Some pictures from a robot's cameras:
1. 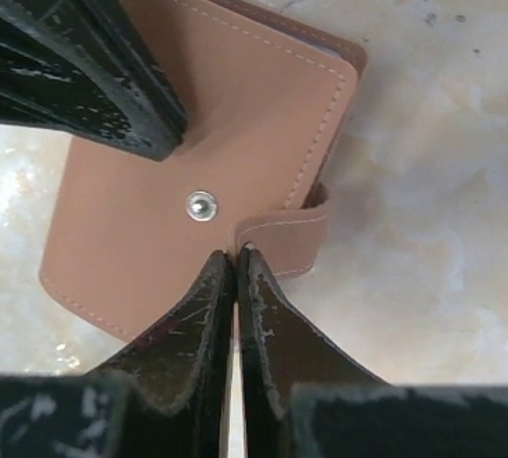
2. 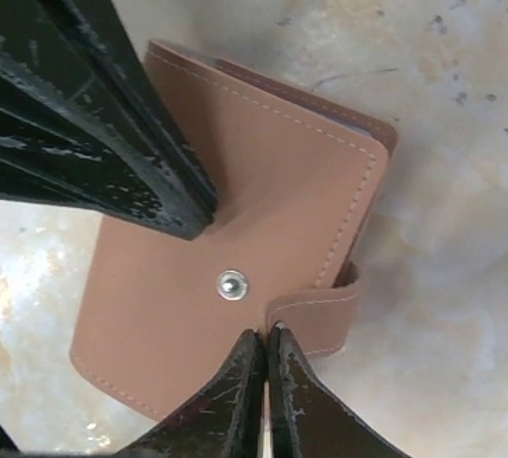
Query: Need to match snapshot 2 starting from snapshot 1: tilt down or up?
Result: Up
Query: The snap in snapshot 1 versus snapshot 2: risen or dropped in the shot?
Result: Risen
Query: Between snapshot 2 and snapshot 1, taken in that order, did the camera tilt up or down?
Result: Down
